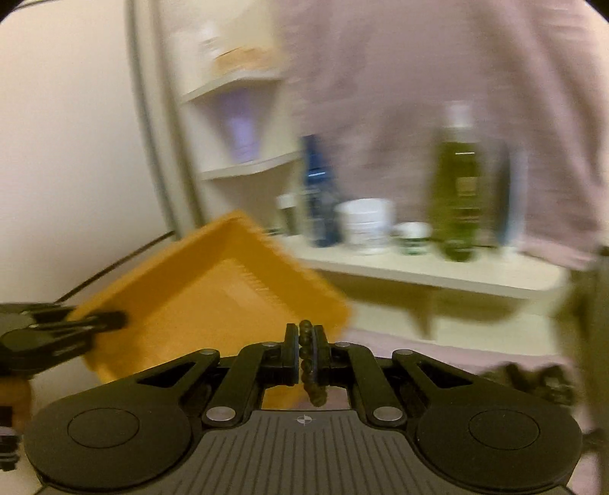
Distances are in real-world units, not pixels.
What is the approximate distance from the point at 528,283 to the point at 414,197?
0.176m

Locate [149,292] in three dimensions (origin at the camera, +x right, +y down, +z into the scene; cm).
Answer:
(-17.5, 3.5, 28.7)

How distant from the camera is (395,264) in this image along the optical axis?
318 millimetres

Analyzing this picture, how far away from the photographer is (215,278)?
1.221ft

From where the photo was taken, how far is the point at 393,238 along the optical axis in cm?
36.2

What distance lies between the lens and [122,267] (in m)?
0.500

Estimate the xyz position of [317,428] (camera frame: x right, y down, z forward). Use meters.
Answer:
(0.003, 0.035, 0.052)

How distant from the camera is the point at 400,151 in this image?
31.3cm

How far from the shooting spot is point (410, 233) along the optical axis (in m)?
0.321

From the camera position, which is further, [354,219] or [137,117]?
[137,117]

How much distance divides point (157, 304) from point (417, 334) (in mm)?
328

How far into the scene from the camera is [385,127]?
30.8cm

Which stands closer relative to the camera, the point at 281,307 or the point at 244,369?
the point at 244,369

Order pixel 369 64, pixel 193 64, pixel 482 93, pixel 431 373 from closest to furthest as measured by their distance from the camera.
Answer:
pixel 431 373 < pixel 482 93 < pixel 369 64 < pixel 193 64

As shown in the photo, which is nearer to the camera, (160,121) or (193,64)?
(193,64)

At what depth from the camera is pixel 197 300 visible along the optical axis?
1.124 ft

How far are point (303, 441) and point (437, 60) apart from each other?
0.350 m

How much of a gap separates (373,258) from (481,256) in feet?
0.449

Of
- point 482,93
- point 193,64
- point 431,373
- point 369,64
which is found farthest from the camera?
point 193,64

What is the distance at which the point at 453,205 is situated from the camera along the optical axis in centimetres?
27.2

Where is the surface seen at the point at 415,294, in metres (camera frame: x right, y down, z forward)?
(0.170, 0.049, 0.407)

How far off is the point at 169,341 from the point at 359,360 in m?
0.283

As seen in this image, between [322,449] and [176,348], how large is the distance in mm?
300
